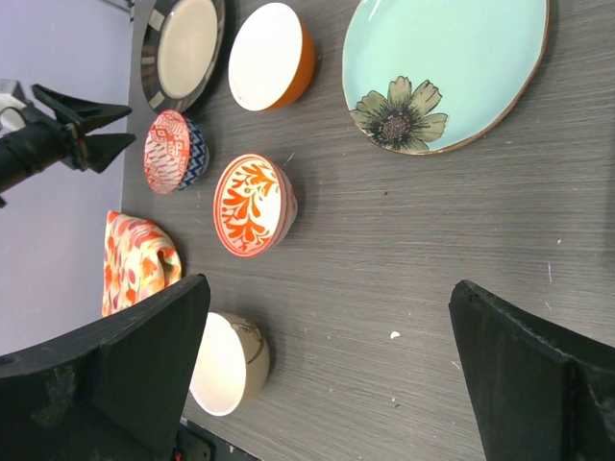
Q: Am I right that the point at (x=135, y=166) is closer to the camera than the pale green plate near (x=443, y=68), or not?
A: no
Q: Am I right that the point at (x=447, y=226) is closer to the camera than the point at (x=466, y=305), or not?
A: no
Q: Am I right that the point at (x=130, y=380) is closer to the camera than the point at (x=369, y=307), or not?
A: yes
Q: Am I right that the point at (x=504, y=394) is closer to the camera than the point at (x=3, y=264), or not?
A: yes
